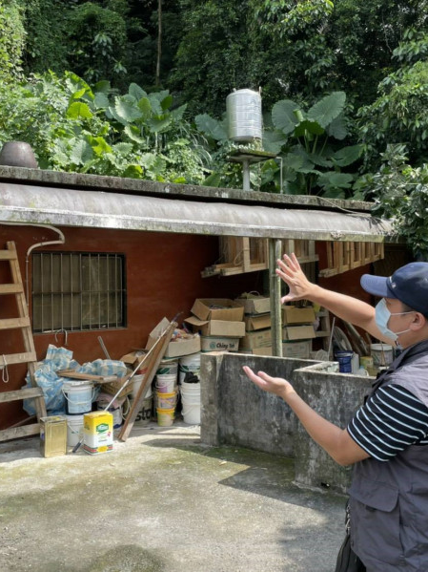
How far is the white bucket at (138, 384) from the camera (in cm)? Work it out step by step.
Edge pixels: (144, 374), (144, 398)
True size ~ 33.0 cm
Size in pixels = 398 - 374 = 24 px
Focal length ~ 590 px
Depth = focal length * true size / size in pixels = 590 * 33.0 / 24 = 811.2 cm
